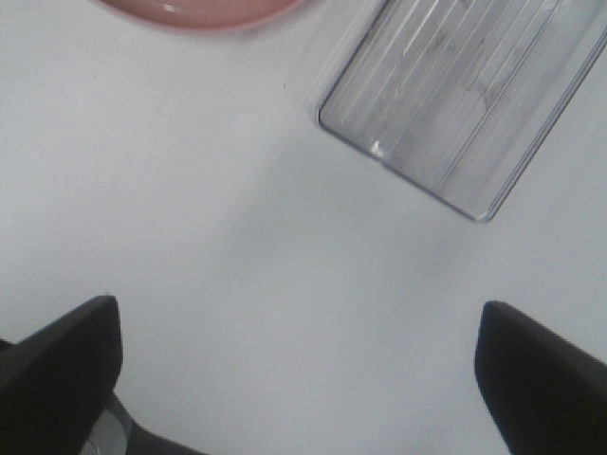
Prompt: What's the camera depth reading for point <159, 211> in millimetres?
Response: 312

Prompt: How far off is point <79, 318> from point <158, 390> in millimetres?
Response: 262

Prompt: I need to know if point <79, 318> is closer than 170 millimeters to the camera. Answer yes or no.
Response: yes

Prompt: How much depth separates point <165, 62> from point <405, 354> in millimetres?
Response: 71

